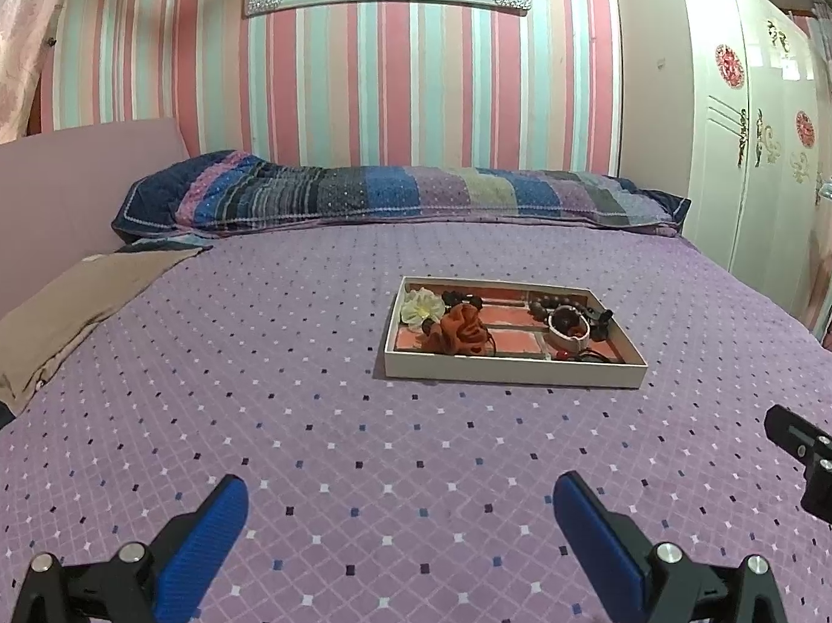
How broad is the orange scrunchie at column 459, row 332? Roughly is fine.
Approximately 63 millimeters

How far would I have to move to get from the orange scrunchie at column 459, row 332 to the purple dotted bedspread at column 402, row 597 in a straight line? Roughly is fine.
Approximately 281 millimeters

